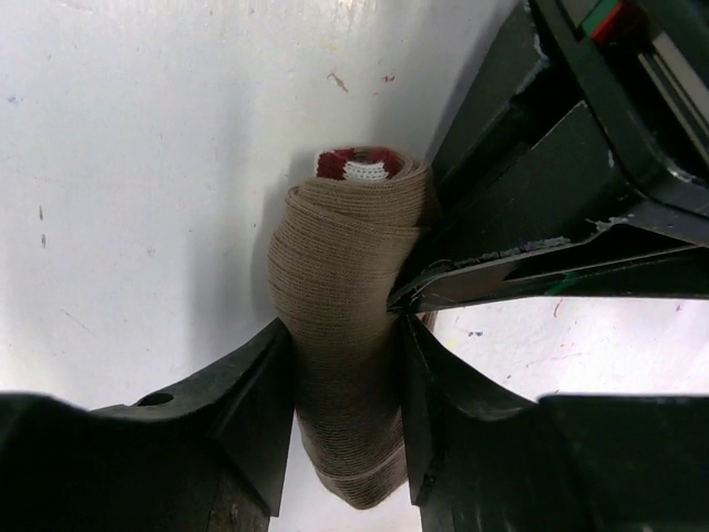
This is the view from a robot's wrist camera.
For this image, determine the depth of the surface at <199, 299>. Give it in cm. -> About 14 centimeters from the camera.
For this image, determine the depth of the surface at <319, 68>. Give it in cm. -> About 12 centimeters from the camera.
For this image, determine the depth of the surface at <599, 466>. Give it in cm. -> About 3 centimeters from the camera.
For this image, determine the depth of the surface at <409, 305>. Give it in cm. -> About 13 centimeters from the camera.
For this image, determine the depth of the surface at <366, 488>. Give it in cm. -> About 15 centimeters from the camera.
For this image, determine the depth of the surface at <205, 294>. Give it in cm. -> About 14 centimeters from the camera.
